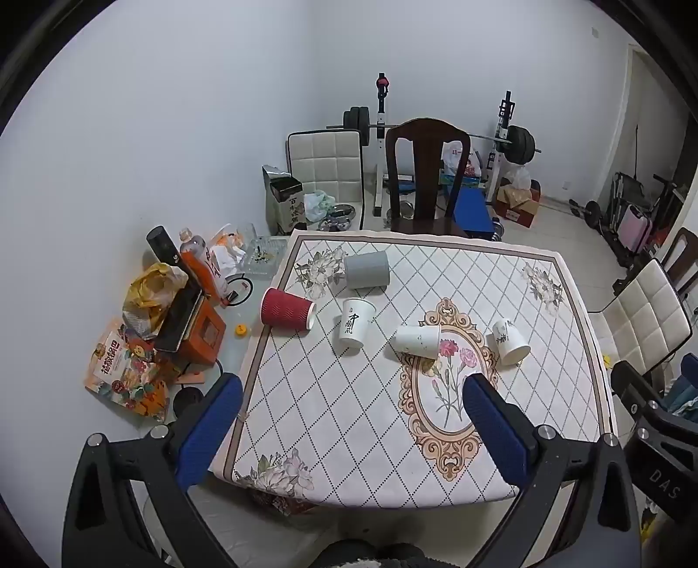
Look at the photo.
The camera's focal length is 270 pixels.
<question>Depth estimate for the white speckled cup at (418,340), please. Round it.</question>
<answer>20 inches.</answer>
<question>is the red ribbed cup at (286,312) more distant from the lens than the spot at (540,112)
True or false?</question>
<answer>False.</answer>
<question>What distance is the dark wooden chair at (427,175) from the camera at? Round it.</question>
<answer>47 inches.</answer>
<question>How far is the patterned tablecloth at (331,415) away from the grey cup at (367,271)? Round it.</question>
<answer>13 inches.</answer>
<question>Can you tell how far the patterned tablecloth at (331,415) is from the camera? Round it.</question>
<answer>19 inches.</answer>
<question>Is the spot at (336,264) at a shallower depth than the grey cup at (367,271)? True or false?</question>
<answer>False.</answer>
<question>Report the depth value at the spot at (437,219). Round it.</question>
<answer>54 inches.</answer>
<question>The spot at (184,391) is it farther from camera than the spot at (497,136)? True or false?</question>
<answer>False.</answer>
